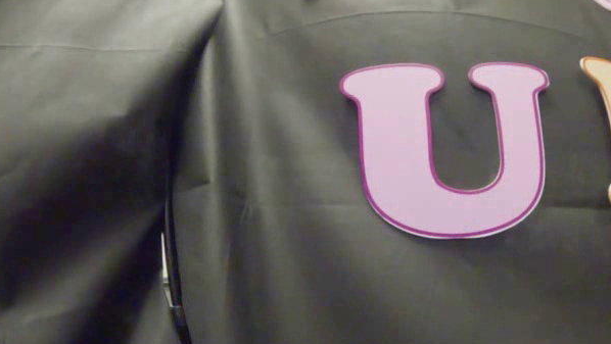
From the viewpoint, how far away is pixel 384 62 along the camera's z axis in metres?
0.371

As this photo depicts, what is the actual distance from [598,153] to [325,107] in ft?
1.092

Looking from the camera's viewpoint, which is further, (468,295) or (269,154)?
(269,154)

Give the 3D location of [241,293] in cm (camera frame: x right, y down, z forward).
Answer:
(-7.2, 14.4, 33.1)

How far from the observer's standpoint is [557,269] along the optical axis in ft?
0.880

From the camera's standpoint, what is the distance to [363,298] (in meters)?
0.299

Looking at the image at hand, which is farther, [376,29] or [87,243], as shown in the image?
[376,29]

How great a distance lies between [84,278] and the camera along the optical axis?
27.6 cm

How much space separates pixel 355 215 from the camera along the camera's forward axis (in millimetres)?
327

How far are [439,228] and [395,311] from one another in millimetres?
106

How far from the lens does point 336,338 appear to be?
0.292m

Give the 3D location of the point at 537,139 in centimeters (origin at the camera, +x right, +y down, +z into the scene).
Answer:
(25.3, -5.8, 31.1)

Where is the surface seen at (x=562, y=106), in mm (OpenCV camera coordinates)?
(300, -115, 316)

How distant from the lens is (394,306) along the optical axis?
0.292 m

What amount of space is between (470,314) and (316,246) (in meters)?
0.178

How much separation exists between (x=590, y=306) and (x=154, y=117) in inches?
22.86

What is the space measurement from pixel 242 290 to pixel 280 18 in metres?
0.402

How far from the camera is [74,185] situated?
0.291 m

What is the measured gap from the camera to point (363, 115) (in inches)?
13.83

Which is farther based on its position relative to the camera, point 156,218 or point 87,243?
point 156,218

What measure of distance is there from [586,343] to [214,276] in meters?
0.446
